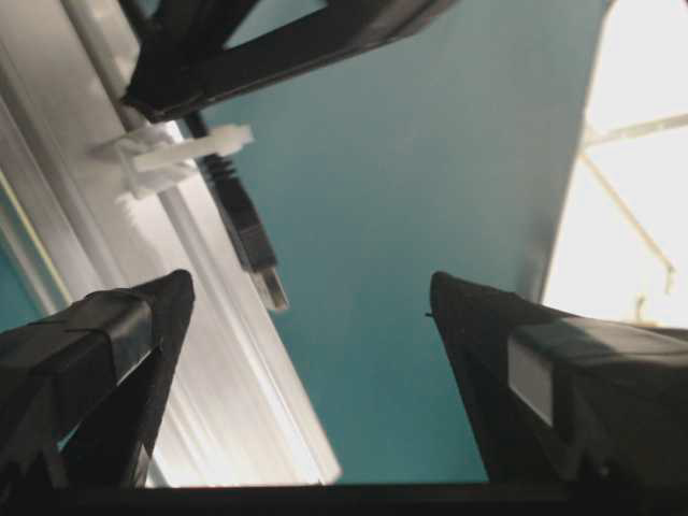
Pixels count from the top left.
What depth would a depth sensor at the camera report for the spot at (251, 281)?
9.4 inches
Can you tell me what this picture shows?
A black gripper with its fingers apart is over a blue-green surface, near a silver metal rail with a black cable held by a white tie, and there is a bright area at the right.
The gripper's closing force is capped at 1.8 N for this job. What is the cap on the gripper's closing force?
1.8 N
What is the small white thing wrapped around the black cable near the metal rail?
A cable tie
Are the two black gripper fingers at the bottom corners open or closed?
Open
